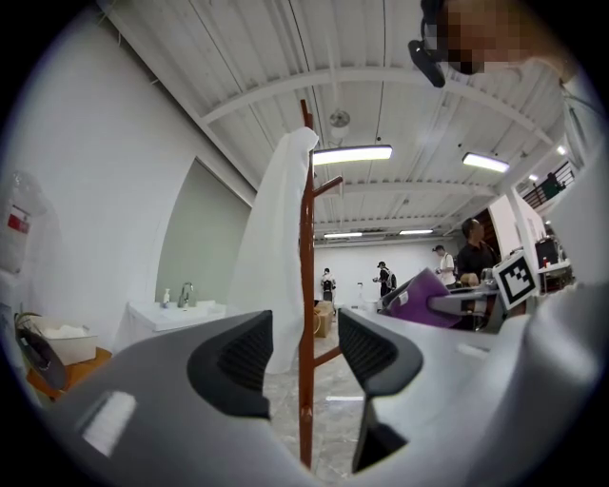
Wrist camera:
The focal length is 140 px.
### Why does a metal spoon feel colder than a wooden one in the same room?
Metal conducts heat away from your hand faster than wood does, so it feels colder even at the same temperature.

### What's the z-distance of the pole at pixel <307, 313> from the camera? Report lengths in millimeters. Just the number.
262

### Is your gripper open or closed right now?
My gripper is open, with a gap between its two black fingers.

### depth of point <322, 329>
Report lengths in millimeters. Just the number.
2476

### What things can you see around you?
I can see a reddish-brown coat stand with white fabric on it, a sink with a faucet, a mirror, a purple object, a black-and-white marker, ceiling lights and several people.

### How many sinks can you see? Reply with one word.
One

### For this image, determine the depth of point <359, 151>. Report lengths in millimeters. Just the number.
1428

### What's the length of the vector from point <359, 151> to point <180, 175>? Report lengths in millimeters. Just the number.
1972

